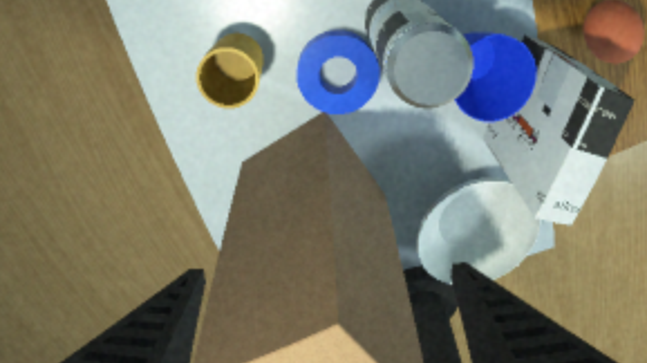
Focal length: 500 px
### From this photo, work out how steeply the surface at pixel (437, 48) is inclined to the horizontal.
0°

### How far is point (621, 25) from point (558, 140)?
12.5cm

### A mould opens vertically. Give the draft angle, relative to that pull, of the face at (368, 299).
0°

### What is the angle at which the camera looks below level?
59°

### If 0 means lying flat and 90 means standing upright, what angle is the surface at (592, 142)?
0°

